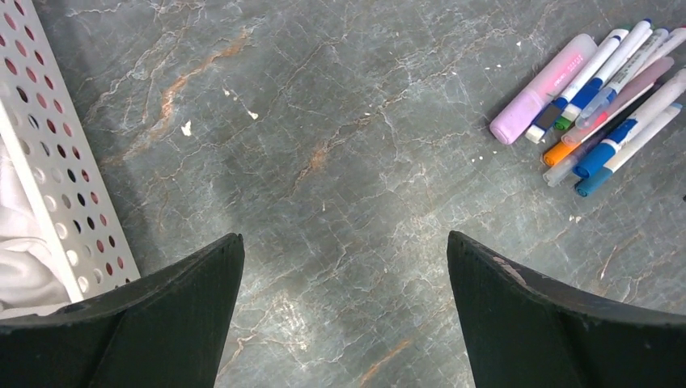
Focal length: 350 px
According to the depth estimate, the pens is 10.9in from the camera.
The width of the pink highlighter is 0.9in.
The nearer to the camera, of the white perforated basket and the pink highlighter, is the white perforated basket.
